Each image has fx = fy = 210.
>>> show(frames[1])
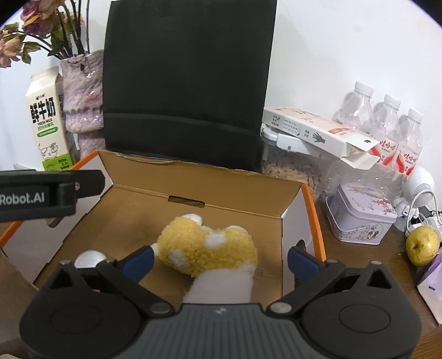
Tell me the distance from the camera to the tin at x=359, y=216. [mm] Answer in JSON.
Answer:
{"answer_mm": 240}
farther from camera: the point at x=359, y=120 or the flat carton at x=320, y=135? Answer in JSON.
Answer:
{"answer": "point at x=359, y=120"}
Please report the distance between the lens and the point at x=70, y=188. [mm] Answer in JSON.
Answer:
{"answer_mm": 81}
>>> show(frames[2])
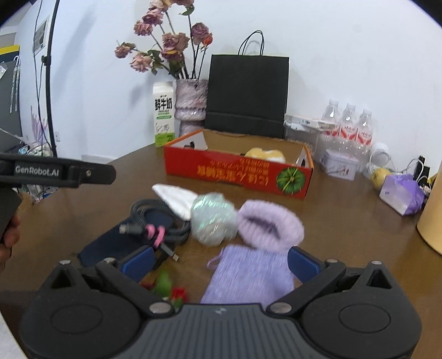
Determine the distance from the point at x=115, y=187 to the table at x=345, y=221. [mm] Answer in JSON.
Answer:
{"answer_mm": 485}
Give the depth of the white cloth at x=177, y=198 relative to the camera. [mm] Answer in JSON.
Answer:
{"answer_mm": 328}
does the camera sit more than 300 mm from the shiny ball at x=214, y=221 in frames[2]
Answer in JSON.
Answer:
{"answer": false}
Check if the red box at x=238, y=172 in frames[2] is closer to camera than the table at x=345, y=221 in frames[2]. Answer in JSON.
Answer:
{"answer": false}
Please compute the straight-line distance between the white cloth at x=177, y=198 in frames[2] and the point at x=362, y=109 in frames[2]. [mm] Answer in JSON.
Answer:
{"answer_mm": 654}
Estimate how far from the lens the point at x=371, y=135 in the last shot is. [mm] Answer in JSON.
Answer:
{"answer_mm": 546}
